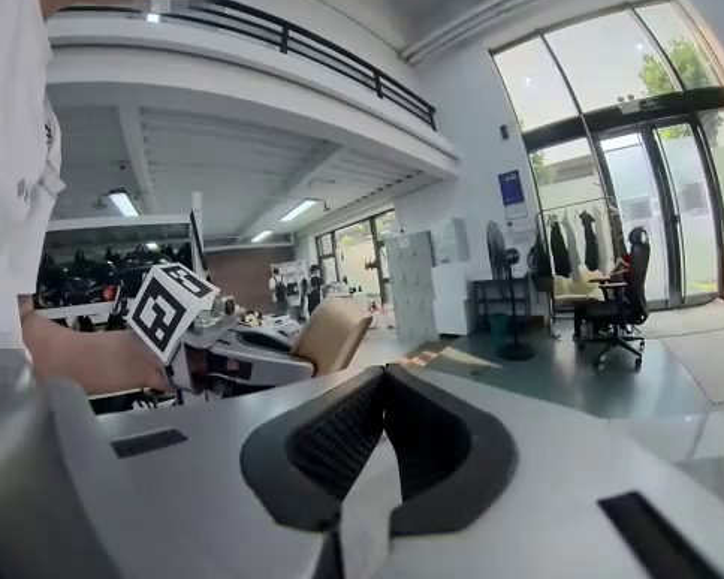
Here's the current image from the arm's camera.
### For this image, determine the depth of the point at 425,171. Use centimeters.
289.0 centimeters

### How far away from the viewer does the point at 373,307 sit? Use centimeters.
528.4 centimeters

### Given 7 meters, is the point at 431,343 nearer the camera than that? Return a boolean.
True

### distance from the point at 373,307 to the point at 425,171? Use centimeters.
326.3 centimeters

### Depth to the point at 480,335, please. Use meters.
2.942 meters

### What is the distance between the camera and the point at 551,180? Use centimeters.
233.2 centimeters

